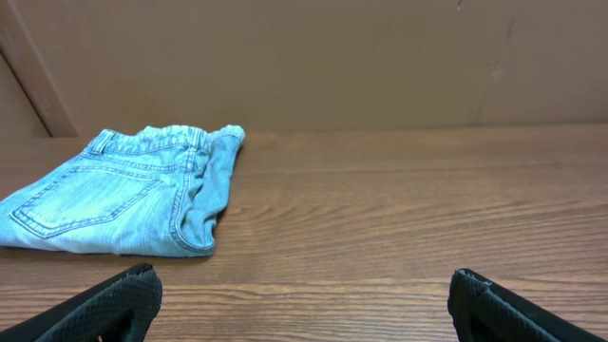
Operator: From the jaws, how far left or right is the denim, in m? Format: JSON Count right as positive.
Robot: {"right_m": -0.205}
